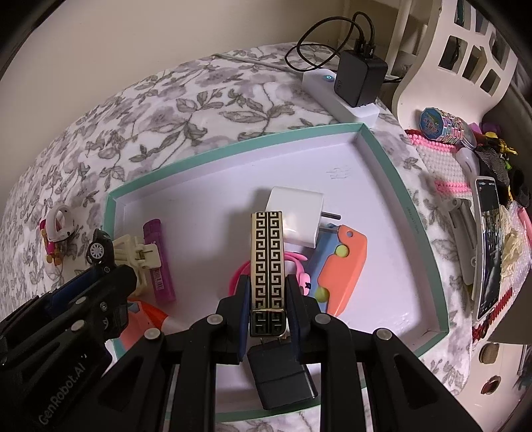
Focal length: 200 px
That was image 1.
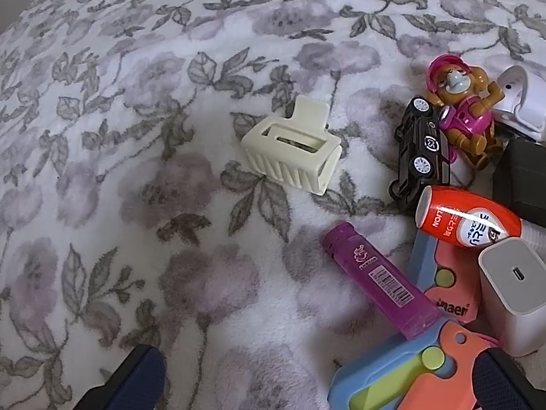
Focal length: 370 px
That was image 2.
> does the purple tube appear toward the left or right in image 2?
right
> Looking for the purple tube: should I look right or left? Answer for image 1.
left
